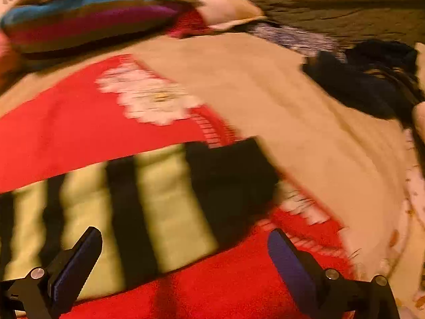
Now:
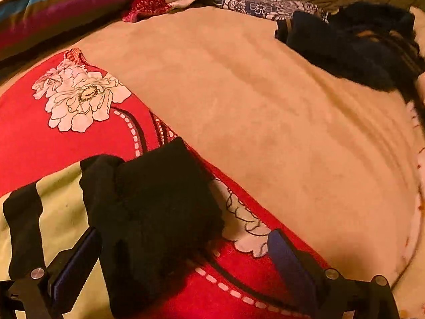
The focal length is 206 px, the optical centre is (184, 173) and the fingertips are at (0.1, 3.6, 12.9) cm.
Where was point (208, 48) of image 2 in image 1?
[251, 73]
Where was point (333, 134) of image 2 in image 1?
[340, 147]
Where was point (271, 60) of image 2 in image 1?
[299, 89]
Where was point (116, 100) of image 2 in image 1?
[190, 105]
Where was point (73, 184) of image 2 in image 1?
[171, 159]
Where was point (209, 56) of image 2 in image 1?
[253, 80]
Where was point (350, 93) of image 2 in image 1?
[355, 119]
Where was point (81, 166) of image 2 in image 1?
[184, 147]
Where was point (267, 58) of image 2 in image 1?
[296, 87]
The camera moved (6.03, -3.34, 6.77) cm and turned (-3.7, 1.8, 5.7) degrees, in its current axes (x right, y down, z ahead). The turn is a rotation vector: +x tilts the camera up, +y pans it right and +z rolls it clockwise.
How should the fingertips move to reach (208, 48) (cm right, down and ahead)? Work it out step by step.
Match in image 1: (251, 73)
Lens distortion: too large to triangulate
Depth: about 26.8 cm
Right of the camera: about 3.6 cm
Down from the camera: about -18.9 cm
From the fingertips = (right, down, depth) - fingertips = (3.6, -18.9, 26.8) - (0.1, 3.6, 12.9) = (3.5, -22.5, 13.9) cm
Between the fingers? no
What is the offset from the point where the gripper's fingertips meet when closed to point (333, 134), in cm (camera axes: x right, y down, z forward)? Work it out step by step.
Match in image 1: (340, 147)
Lens distortion: too large to triangulate
Depth: about 16.3 cm
Right of the camera: about 14.8 cm
Down from the camera: about -3.8 cm
From the fingertips = (right, down, depth) - fingertips = (14.8, -3.8, 16.3) - (0.1, 3.6, 12.9) = (14.7, -7.4, 3.4) cm
Between the fingers? no
